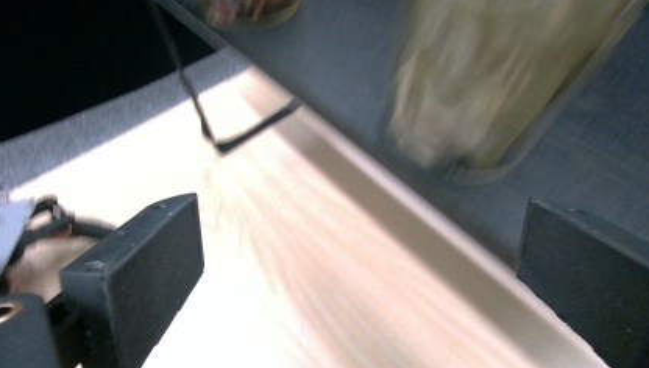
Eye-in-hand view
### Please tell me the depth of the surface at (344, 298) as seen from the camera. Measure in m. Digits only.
0.321

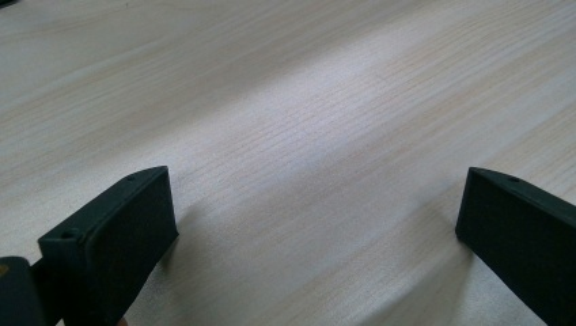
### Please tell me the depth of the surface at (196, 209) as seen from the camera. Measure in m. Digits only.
0.105

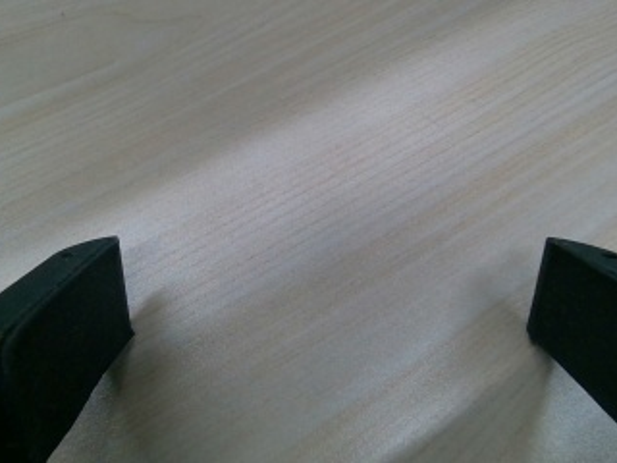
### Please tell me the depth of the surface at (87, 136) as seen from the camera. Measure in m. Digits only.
0.123

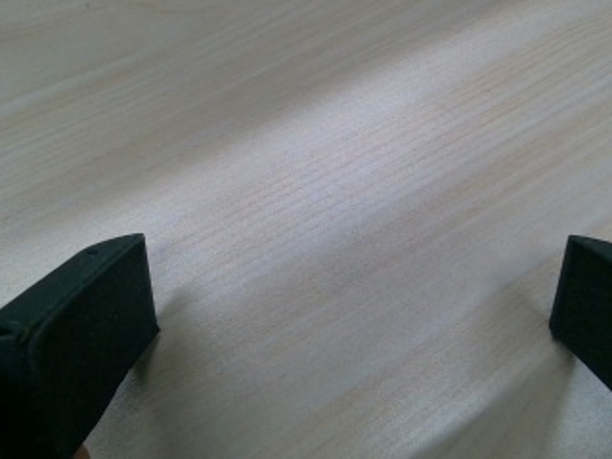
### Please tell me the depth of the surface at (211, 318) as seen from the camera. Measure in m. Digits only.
0.103

